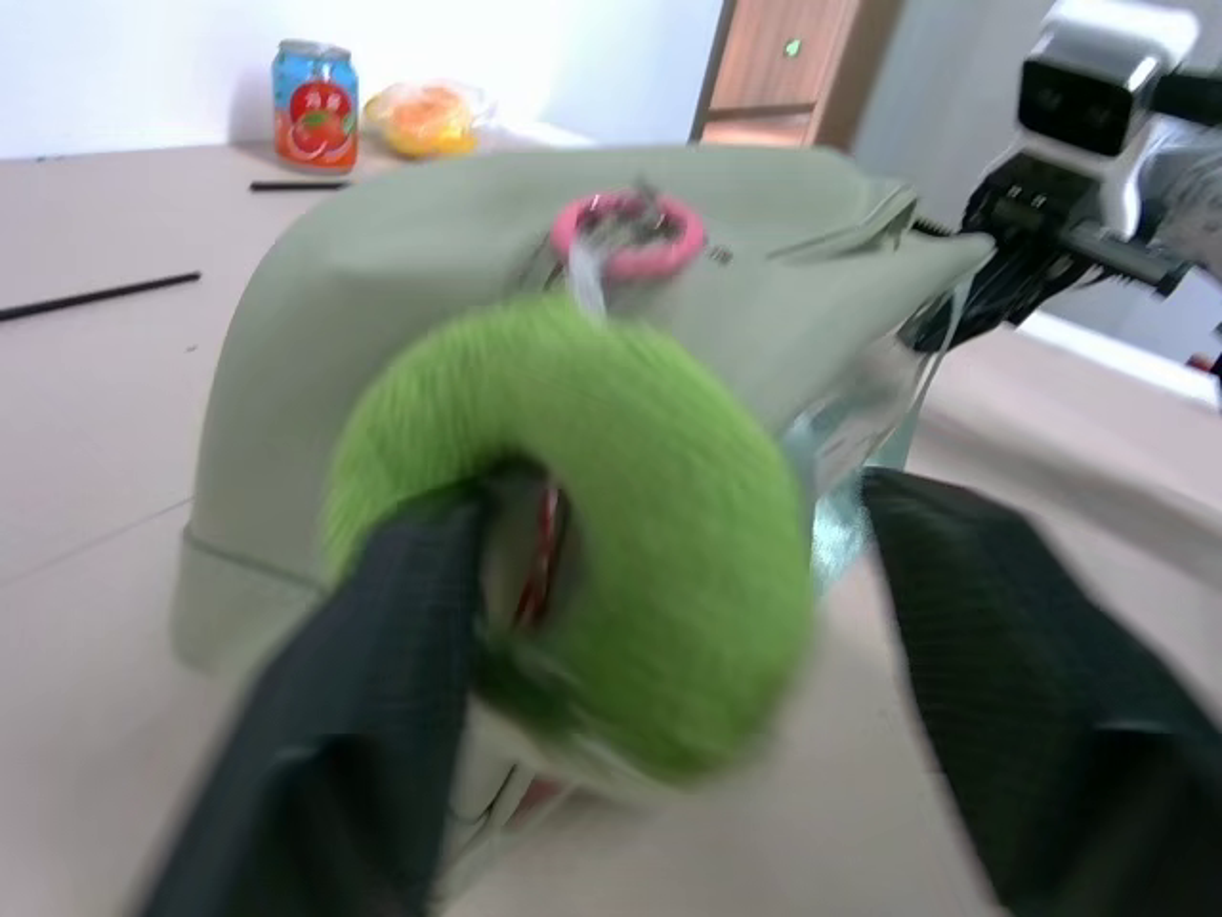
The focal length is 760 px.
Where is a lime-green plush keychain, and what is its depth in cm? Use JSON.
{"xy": [673, 654], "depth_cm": 8.1}
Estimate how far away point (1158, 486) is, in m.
0.47
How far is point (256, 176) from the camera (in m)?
0.60
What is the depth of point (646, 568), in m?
0.08
